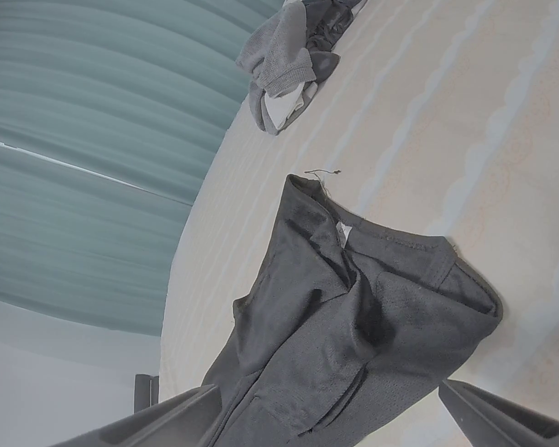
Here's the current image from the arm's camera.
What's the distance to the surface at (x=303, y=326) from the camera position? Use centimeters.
That's 18.5 centimeters.

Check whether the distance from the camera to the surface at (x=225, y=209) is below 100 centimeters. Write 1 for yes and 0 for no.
1

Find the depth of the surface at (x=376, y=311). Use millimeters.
The depth is 127 millimeters.

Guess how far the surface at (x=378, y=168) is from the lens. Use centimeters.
I'd estimate 18.8 centimeters.

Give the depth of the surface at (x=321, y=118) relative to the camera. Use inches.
Looks like 12.5 inches.

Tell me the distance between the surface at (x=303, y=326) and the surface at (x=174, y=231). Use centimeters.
Around 189.7 centimeters.

